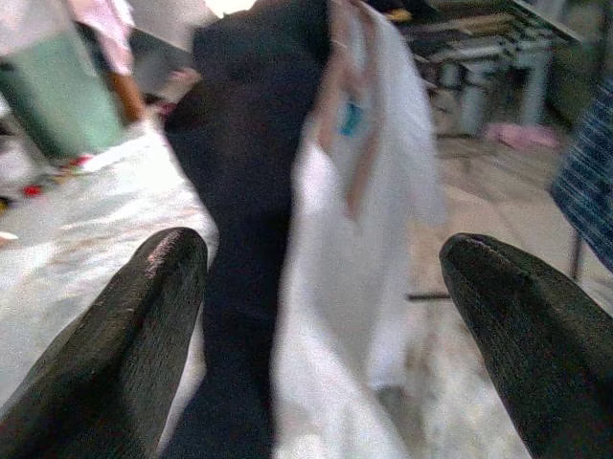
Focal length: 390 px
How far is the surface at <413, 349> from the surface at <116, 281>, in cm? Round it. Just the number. 92
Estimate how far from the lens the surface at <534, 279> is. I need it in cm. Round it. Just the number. 7
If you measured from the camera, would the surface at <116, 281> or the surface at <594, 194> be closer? surface at <116, 281>
